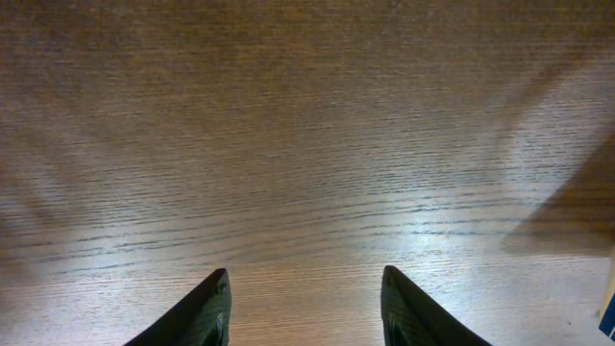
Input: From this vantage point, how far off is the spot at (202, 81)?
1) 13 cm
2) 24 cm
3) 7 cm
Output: 1
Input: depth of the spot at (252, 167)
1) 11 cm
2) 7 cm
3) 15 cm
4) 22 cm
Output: 3
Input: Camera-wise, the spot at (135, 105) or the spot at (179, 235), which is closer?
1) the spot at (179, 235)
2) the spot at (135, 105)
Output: 2
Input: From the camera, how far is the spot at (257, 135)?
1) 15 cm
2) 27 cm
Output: 1
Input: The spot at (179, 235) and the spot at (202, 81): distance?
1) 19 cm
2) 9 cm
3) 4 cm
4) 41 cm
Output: 2
